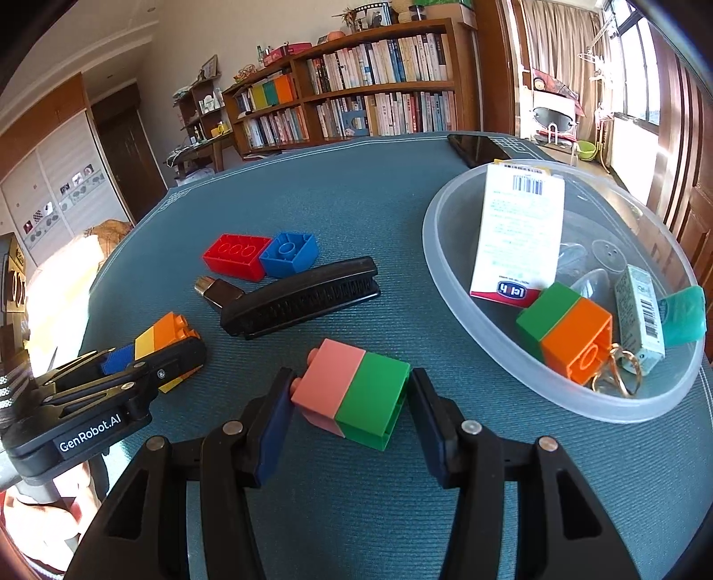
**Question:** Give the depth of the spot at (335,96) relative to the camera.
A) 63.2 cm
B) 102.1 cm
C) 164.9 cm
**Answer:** B

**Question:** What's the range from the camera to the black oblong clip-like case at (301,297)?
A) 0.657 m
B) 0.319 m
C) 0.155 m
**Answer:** C

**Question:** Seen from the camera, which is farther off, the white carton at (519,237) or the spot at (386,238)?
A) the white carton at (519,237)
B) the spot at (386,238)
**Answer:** B

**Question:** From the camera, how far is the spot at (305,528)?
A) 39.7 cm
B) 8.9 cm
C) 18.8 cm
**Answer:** B

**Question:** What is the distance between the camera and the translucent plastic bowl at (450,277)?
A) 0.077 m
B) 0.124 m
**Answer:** B

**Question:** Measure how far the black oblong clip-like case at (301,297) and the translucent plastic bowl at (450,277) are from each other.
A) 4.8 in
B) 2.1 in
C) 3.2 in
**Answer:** C

